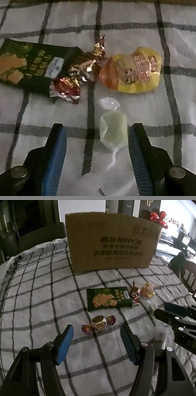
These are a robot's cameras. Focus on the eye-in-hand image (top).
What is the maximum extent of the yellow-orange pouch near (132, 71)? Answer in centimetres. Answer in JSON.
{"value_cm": 4.6}
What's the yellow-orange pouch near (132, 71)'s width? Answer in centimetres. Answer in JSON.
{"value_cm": 3.0}
